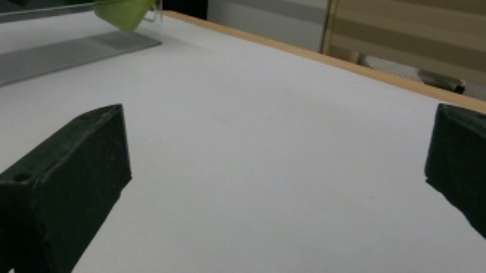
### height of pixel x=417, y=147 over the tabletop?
0.000 m

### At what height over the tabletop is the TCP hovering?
0.104 m

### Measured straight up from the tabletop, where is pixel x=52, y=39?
0.037 m

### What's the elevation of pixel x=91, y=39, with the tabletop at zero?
0.029 m

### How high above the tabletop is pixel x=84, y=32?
0.039 m

